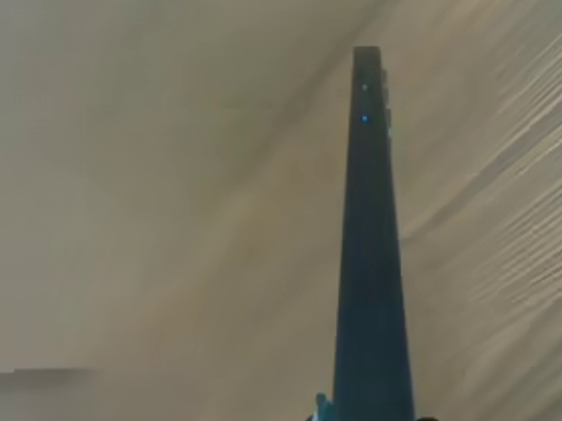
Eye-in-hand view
- How do the surface at (357, 363) and the surface at (444, 139) compare, which is closer to the camera? Answer in a sentence.
- Checking the surface at (357, 363) against the surface at (444, 139), the one with less depth is the surface at (357, 363).
- How far does the camera sit from the surface at (123, 313)? No need to be exact. Answer in a sentence.
- Measured from the camera, the surface at (123, 313) is 786 mm away.
- Distance from the surface at (357, 363) to the surface at (101, 95)? No need to be exact. Answer in a sentence.
- The real-world distance between the surface at (101, 95) and the surface at (357, 363) is approximately 449 mm.
